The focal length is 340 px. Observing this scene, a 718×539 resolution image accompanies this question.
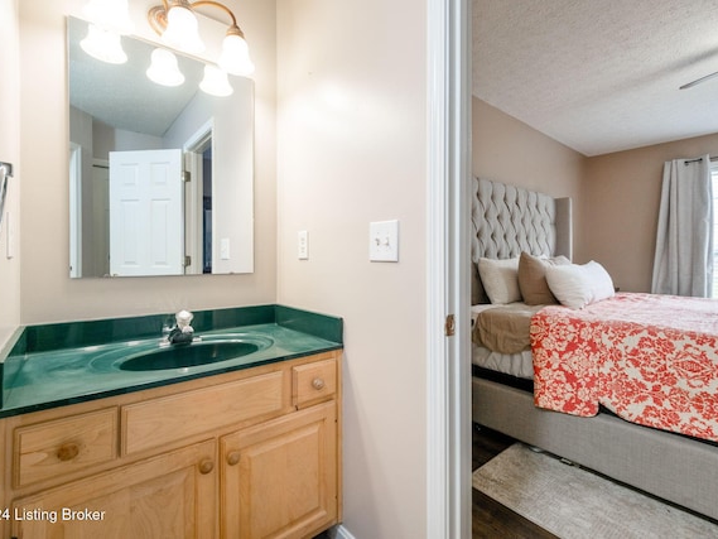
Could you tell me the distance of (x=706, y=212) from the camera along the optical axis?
3620 millimetres

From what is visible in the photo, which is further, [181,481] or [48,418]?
[181,481]

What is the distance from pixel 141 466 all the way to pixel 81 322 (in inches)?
24.3

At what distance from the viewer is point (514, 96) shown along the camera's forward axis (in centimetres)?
287

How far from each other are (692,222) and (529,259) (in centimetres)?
281

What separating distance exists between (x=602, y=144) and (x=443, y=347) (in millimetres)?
4494

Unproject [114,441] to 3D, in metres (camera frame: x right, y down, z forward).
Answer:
(-0.61, 0.43, 0.87)

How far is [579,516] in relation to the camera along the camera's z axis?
1.45 metres

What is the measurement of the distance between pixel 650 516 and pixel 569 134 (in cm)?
364

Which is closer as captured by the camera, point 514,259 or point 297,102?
point 297,102

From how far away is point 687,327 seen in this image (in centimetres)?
159

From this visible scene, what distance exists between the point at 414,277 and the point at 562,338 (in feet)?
4.17

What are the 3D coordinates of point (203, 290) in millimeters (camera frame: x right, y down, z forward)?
(-683, 94, 1514)

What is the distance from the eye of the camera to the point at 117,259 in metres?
1.32

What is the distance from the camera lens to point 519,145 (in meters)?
3.32

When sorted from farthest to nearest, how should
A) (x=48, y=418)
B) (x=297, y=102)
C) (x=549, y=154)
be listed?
1. (x=549, y=154)
2. (x=297, y=102)
3. (x=48, y=418)

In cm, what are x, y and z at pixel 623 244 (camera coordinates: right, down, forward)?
(344, -33, 429)

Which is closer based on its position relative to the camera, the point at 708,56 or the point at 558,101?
the point at 708,56

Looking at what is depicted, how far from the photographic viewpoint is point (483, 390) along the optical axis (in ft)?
7.00

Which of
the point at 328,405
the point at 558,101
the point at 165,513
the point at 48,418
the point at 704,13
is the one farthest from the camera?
the point at 558,101

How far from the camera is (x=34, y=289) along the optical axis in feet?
3.81

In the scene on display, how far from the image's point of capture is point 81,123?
1238 millimetres

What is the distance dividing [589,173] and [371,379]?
16.0ft
